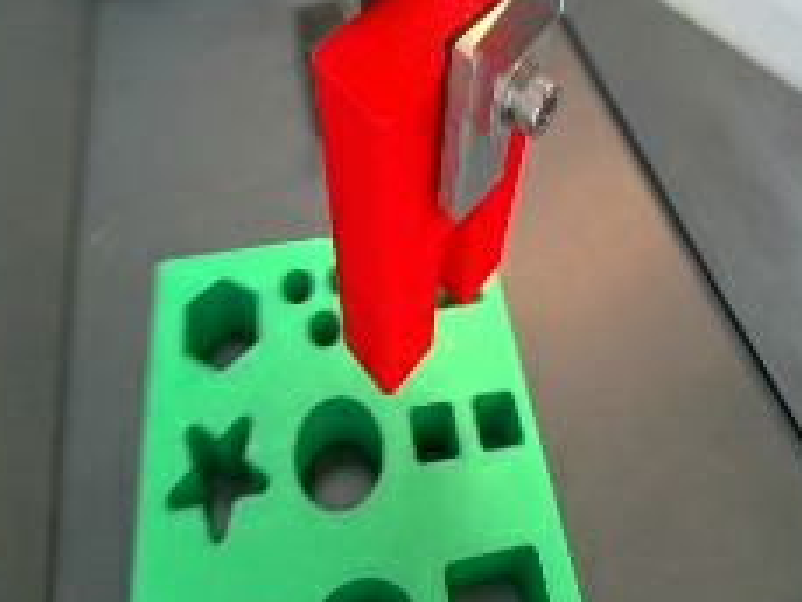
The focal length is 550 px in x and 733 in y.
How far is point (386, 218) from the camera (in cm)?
13.3
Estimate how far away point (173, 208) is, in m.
0.46
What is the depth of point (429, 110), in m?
0.12
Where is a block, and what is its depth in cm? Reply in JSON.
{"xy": [309, 523], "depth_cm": 29.8}
